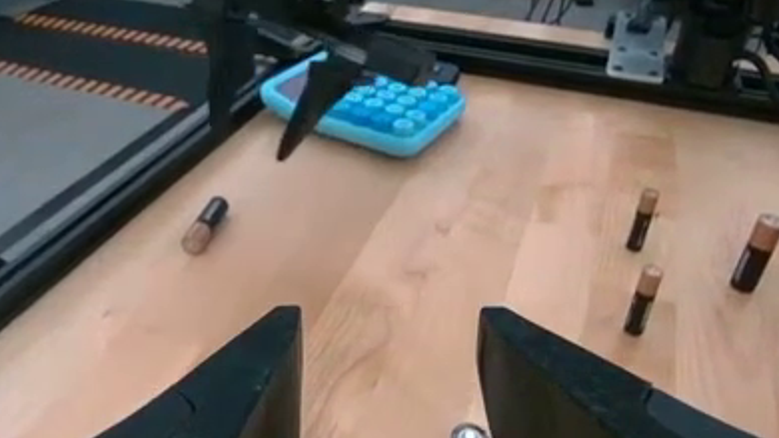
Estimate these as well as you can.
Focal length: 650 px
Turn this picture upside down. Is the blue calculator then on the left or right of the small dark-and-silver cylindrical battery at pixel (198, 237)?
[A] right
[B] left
B
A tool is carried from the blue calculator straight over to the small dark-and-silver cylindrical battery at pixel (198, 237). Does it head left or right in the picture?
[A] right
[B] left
B
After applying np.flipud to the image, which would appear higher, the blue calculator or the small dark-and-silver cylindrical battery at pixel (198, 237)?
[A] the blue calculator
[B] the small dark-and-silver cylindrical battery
B
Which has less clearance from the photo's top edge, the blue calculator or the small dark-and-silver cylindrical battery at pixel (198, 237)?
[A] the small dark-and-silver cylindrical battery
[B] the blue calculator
B
